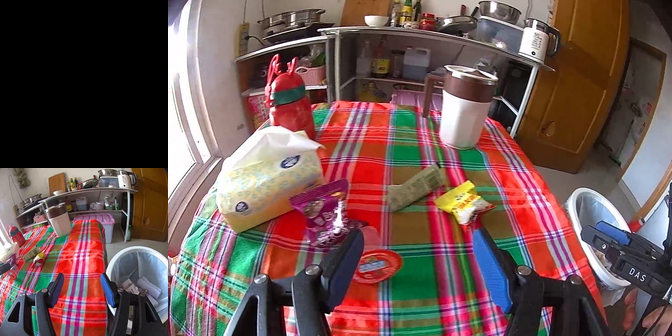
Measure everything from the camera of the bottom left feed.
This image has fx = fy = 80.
Need depth of pixel [41, 223] from the camera. Answer in mm.
1041
Work out how far pixel [107, 233] is from the camera's viewpoint. Answer in mm.
908
What depth does the camera see pixel [85, 263] at (mm)?
201
Distance of pixel [96, 264] from camera < 97 mm? (yes/no)
no
